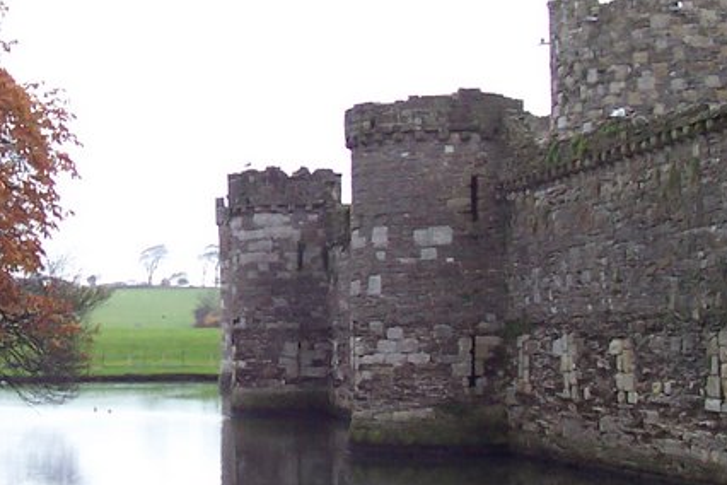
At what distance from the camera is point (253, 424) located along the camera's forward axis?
39.5 meters

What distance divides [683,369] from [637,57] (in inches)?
331

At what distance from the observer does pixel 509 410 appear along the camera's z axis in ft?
97.5

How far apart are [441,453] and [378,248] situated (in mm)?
3777

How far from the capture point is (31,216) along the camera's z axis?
966 inches

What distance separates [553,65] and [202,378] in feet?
112

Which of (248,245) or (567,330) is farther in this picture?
(248,245)

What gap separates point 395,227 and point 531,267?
286 cm

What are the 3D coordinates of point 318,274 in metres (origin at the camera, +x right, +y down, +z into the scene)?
(-1.16, 0.80, 42.95)

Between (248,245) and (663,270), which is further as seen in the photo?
(248,245)

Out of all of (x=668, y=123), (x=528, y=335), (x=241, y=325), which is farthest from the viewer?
(x=241, y=325)

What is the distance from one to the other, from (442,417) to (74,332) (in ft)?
22.9

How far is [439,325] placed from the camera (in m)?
30.0

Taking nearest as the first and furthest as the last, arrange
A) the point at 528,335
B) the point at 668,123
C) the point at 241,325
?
the point at 668,123, the point at 528,335, the point at 241,325

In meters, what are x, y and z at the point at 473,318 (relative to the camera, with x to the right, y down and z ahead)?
(1.93, 1.34, 30.01)

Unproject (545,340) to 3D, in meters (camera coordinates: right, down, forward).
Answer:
(2.95, 1.59, 27.79)

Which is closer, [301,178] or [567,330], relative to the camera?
[567,330]

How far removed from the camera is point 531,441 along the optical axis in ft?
93.7

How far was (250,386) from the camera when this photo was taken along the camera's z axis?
140 ft

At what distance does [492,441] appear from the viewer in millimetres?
29919

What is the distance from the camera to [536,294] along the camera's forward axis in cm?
2827

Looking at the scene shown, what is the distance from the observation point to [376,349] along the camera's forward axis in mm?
30030

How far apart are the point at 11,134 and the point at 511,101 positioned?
9.90 meters
